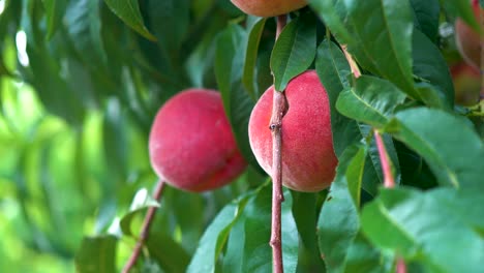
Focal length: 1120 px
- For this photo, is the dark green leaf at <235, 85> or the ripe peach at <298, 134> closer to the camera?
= ripe peach
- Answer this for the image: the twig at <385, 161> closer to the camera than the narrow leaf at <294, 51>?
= Yes.
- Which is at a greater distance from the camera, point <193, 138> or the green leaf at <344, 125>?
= point <193, 138>
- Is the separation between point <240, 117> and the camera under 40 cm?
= No.
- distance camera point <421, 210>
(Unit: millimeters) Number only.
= 499
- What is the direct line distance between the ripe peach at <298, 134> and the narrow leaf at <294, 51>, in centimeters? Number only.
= 5.6
